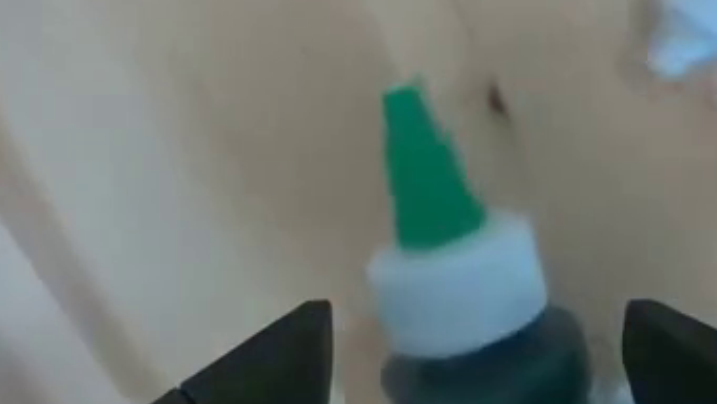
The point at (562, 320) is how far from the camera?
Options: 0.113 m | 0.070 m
0.113 m
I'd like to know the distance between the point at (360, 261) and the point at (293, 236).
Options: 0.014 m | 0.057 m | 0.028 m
0.014 m
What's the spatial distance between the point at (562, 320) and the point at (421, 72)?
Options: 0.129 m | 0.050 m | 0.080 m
0.050 m
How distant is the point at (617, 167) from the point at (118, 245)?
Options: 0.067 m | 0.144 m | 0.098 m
0.098 m
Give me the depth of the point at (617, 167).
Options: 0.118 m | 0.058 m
0.118 m
